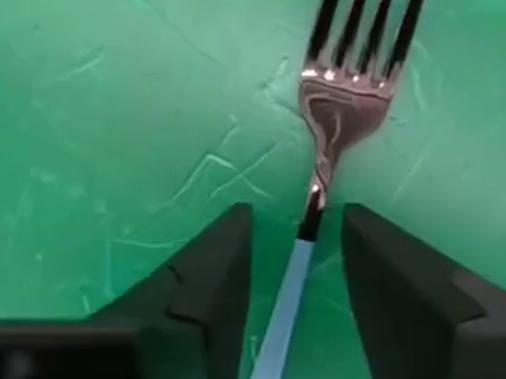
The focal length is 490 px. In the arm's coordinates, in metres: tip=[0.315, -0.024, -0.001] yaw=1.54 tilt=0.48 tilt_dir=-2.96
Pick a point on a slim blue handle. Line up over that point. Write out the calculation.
Slim blue handle: pixel (283, 310)
Where the gripper would land: (300, 221)
Error right in the image ≈ -0.004 m
Error up in the image ≈ -0.020 m
Image right, in the arm's axes = (cos(yaw), sin(yaw)) = (cos(1.54), sin(1.54)) = (0.031, 1.000)
Image up, in the arm's axes = (-sin(yaw), cos(yaw)) = (-1.000, 0.031)
Move = error right · image right + error up · image up = -0.004 · (0.031, 1.000) + (-0.020) · (-1.000, 0.031) = (0.020, -0.005) m
Target = tip + move = (0.315, -0.024) + (0.020, -0.005) = (0.335, -0.029) m
Distance to move = √(0.020² + (-0.005)²) = 0.021 m
Lined up before moving (within 0.02 m)? 0.021 ≥ 0.02, so no
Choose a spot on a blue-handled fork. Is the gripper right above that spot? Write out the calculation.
Blue-handled fork: pixel (343, 95)
Where the gripper would land: (300, 221)
Error right in the image ≈ 0.010 m
Error up in the image ≈ 0.029 m
Image right, in the arm's axes = (cos(yaw), sin(yaw)) = (cos(1.54), sin(1.54)) = (0.031, 1.000)
Image up, in the arm's axes = (-sin(yaw), cos(yaw)) = (-1.000, 0.031)
Move = error right · image right + error up · image up = 0.010 · (0.031, 1.000) + 0.029 · (-1.000, 0.031) = (-0.029, 0.011) m
Target = tip + move = (0.315, -0.024) + (-0.029, 0.011) = (0.286, -0.013) m
Distance to move = √((-0.029)² + 0.011²) = 0.031 m
Lined up (within 0.02 m)? 0.031 ≥ 0.02, so no
